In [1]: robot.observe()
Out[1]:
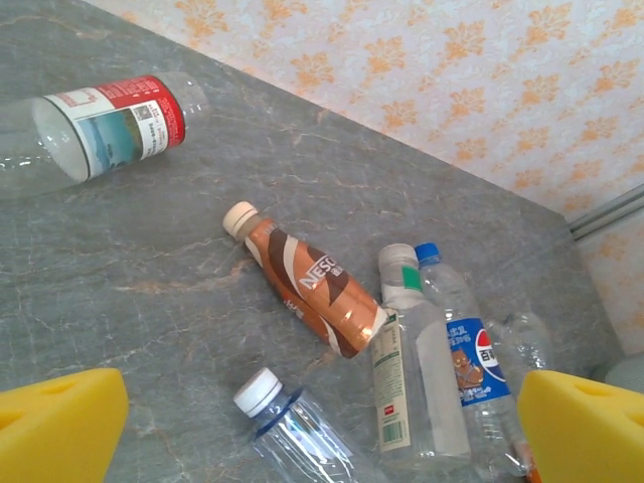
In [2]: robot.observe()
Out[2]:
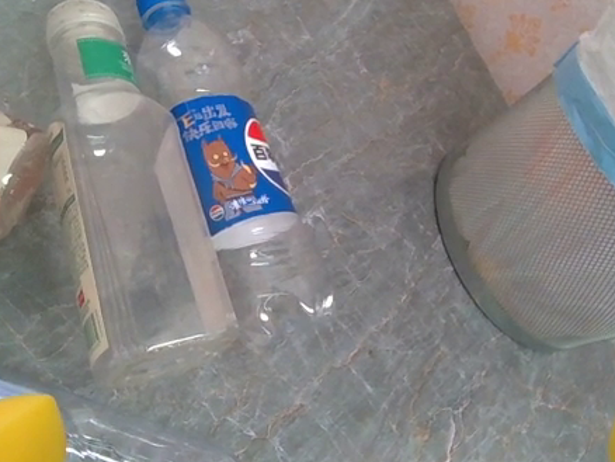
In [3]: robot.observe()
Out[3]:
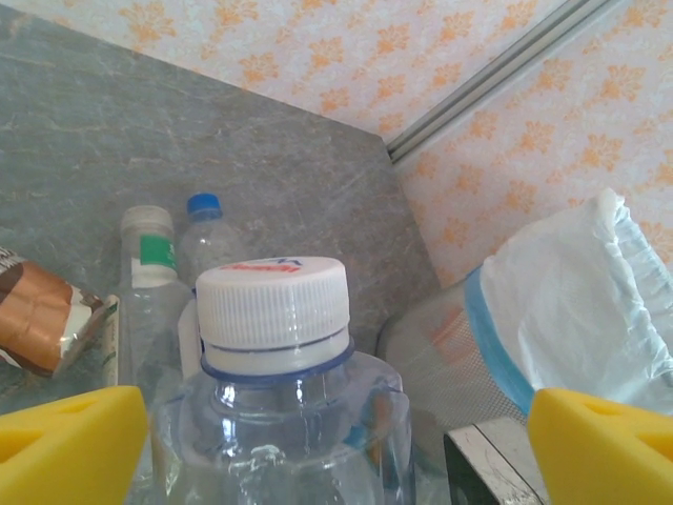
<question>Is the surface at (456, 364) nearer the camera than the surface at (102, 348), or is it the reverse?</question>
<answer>The surface at (102, 348)</answer>
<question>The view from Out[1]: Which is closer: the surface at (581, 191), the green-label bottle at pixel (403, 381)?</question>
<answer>The green-label bottle at pixel (403, 381)</answer>
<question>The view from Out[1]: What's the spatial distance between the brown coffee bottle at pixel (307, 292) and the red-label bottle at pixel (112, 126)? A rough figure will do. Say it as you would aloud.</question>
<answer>Nineteen centimetres</answer>
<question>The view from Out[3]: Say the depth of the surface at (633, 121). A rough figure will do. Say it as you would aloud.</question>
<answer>Fifty-five centimetres</answer>
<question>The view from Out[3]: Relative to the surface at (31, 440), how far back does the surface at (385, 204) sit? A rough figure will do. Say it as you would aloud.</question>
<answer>Sixty-one centimetres</answer>
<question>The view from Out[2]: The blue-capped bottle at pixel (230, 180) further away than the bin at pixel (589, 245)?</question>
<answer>No</answer>
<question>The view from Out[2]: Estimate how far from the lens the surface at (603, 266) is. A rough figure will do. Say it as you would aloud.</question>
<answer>Thirty-seven centimetres</answer>
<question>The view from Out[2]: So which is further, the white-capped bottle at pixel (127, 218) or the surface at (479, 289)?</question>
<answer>The surface at (479, 289)</answer>
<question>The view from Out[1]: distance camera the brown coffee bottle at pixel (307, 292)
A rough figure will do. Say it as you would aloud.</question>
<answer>Thirty-two centimetres</answer>
